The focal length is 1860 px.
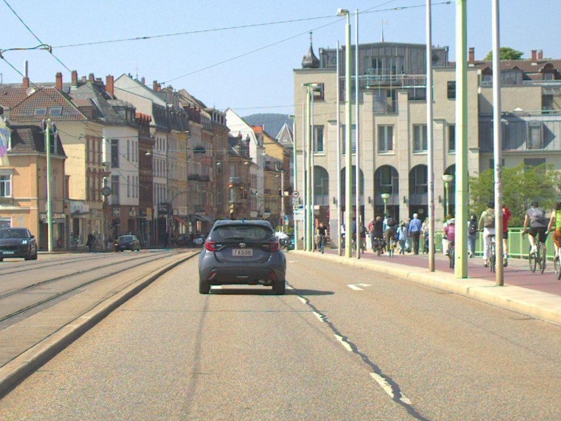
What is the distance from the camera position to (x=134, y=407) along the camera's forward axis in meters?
14.4

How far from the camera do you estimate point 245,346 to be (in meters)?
21.0

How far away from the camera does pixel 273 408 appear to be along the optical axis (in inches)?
564

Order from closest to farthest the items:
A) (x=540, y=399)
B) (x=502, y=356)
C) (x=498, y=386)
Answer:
(x=540, y=399), (x=498, y=386), (x=502, y=356)

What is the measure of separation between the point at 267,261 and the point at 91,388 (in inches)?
796

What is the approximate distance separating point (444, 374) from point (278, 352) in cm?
285

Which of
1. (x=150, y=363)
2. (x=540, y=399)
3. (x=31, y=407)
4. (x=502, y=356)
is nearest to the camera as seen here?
(x=31, y=407)

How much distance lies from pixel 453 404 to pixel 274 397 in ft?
4.89

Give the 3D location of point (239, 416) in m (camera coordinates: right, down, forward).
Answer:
(-0.31, 1.51, 13.70)

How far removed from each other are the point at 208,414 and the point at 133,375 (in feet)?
11.0

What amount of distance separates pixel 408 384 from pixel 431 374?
1184 mm

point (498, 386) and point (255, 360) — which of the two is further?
point (255, 360)

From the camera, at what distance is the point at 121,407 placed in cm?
1439

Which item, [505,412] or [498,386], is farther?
[498,386]

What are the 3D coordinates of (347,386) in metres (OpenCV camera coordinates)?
(0.59, 1.54, 16.40)

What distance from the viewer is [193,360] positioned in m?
18.8

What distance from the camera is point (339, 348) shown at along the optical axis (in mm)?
20876

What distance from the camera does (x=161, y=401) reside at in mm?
14823

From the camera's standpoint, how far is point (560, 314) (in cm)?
2737

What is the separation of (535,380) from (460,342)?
193 inches

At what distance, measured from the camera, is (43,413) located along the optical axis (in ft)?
45.4

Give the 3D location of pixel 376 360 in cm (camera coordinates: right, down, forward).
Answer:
(99, 154, 1928)

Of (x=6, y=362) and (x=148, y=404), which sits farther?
(x=6, y=362)
